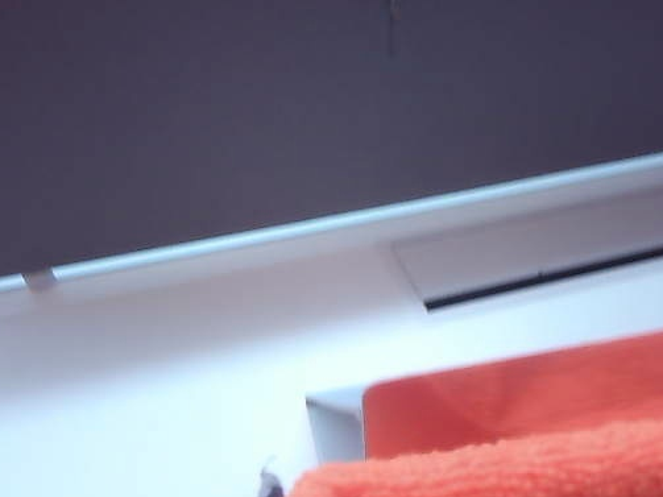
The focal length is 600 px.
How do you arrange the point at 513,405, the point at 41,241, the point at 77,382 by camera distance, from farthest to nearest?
the point at 41,241
the point at 77,382
the point at 513,405

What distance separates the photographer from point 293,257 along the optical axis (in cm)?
56.3

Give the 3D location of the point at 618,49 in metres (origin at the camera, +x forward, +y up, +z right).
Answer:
(0.543, 0.179, 0.259)

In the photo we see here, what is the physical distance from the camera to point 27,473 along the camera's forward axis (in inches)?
15.82

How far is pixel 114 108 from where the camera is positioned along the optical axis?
0.448m

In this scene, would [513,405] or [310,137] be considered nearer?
[513,405]

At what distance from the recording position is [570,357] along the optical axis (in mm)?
196

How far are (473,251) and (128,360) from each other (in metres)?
0.321

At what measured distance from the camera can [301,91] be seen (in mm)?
482

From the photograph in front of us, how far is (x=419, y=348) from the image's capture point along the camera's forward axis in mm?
478

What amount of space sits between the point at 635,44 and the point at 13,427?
23.67 inches

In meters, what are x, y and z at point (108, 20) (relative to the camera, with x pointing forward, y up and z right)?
(0.410, 0.151, -0.147)

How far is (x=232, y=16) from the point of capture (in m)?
0.431

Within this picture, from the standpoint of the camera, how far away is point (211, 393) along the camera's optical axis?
44.8 cm

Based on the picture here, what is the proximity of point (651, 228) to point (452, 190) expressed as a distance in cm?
19.9

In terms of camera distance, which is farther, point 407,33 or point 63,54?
point 407,33

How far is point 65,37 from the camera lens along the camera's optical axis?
40.8 centimetres

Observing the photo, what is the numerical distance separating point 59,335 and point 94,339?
1.16 inches

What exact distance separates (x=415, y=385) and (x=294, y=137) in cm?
35.0

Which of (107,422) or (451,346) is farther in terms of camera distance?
(451,346)

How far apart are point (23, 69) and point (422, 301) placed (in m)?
0.345

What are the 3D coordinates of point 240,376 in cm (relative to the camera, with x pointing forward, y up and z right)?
(46.0, -9.9, -7.0)

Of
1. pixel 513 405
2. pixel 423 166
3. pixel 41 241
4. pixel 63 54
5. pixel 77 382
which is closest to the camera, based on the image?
pixel 513 405
